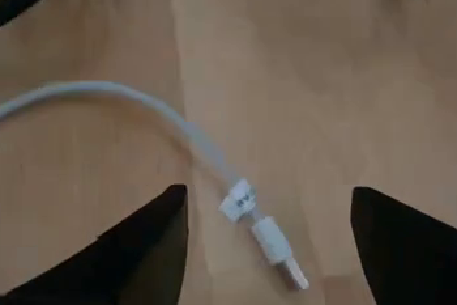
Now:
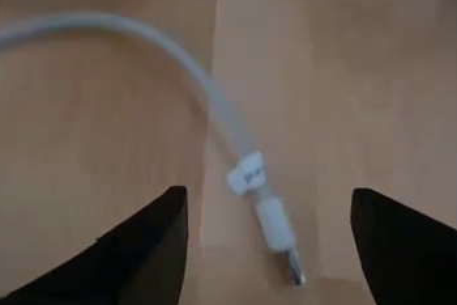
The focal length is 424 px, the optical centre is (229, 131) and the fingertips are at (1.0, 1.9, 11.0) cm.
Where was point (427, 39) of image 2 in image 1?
[369, 47]
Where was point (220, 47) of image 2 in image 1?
[188, 90]
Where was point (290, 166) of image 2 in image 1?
[274, 185]
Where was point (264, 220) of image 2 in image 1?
[261, 238]
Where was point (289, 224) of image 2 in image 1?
[284, 237]
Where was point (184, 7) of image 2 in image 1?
[147, 58]
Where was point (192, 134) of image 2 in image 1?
[181, 174]
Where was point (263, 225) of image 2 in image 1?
[260, 243]
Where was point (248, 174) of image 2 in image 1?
[239, 200]
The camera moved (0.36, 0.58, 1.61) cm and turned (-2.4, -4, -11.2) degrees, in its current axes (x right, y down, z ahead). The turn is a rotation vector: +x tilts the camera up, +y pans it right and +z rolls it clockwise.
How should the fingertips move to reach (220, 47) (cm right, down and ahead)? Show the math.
In image 1: (188, 90)
Lens distortion: small
Without the rotation = (188, 90) rotated by (2.4, 4, 11.2) degrees = (228, 68)
Parallax in y = 68 - 47 = 21 px
Pixels from centre = 68 - 131 = -63 px
Depth = (focal length · move down - pixels from centre · move ahead) / parallax = (424 · 0.58 - (-63) · 1.61) / 21 = (245.92 - (-101.43)) / 21 = 347.35 / 21 = 16.5 cm
Right of the camera = (x - centre x) · depth / focal length = (220 - 229) · 16.5 / 424 = -0.4 cm
Down from the camera = (y - centre y) · depth / focal length = (47 - 131) · 16.5 / 424 = -3.3 cm
Offset = (right, down, depth) - fingertips = (-0.4, -3.3, 16.5) - (1.0, 1.9, 11.0) = (-1.4, -5.2, 5.5) cm
Between the fingers? no
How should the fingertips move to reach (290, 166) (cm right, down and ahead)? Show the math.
In image 1: (274, 185)
Lens distortion: small, but the parallax is too slight for a reliable depth
Estimated depth ≈ 15.8 cm
Right of the camera = (x - centre x) · depth / focal length = (290 - 229) · 15.8 / 424 = 2.3 cm
Down from the camera = (y - centre y) · depth / focal length = (166 - 131) · 15.8 / 424 = 1.3 cm
Offset = (right, down, depth) - fingertips = (2.3, 1.3, 15.8) - (1.0, 1.9, 11.0) = (1.3, -0.6, 4.8) cm
Between the fingers? no
